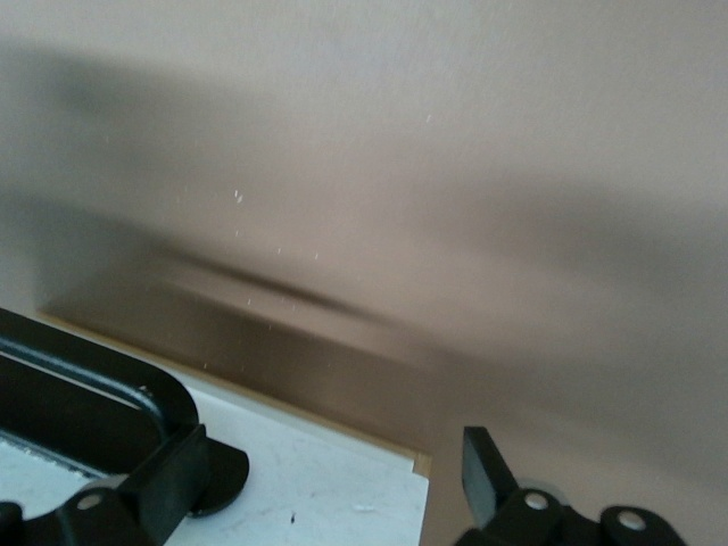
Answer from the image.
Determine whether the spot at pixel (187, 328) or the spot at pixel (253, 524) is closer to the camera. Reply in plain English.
The spot at pixel (253, 524), it seems.
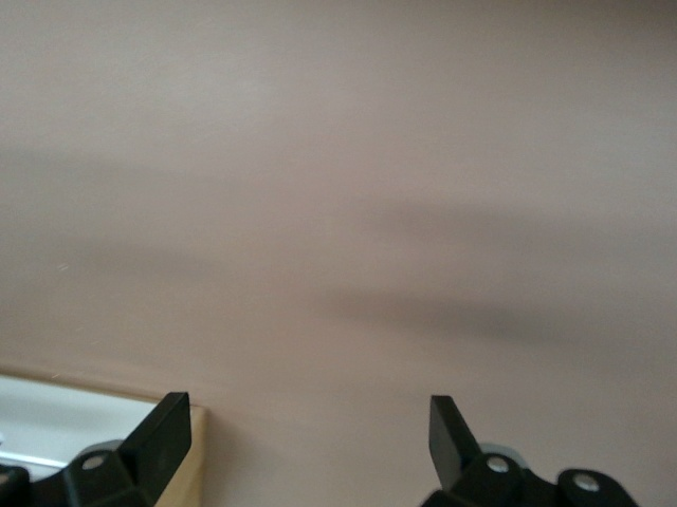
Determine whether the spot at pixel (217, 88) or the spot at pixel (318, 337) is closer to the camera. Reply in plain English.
The spot at pixel (217, 88), it seems.
